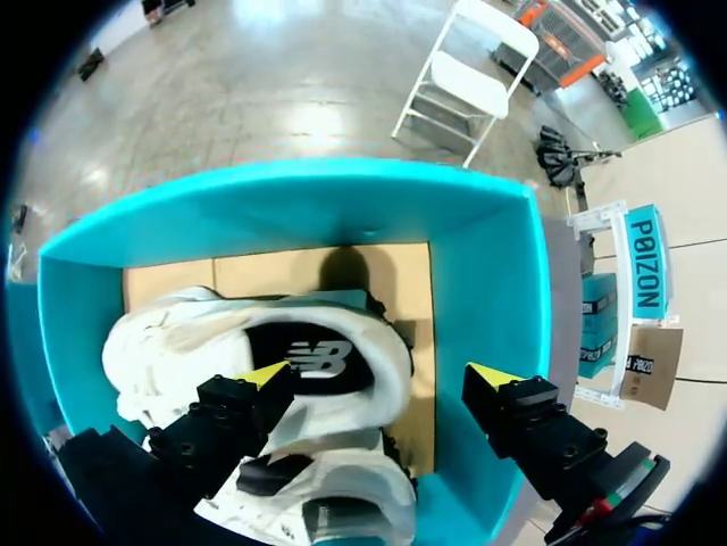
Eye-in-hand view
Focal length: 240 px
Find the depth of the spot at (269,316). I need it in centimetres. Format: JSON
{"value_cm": 11.7}
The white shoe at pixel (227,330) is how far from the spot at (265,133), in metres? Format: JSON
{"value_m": 1.236}
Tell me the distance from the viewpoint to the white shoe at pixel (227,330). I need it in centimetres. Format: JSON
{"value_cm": 10.9}
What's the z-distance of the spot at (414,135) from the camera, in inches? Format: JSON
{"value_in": 44.2}
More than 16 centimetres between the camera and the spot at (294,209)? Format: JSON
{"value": false}
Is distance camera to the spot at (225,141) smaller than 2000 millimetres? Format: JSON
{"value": true}
